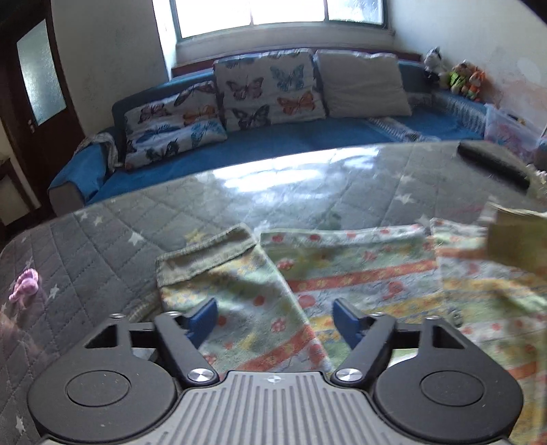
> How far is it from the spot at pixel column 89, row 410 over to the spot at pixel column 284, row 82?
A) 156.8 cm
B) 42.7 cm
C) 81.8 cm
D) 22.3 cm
A
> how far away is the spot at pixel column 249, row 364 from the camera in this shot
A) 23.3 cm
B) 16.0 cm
B
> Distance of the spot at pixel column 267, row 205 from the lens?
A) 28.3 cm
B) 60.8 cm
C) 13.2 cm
A
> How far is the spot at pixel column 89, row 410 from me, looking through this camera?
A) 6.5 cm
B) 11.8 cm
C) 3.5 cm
C
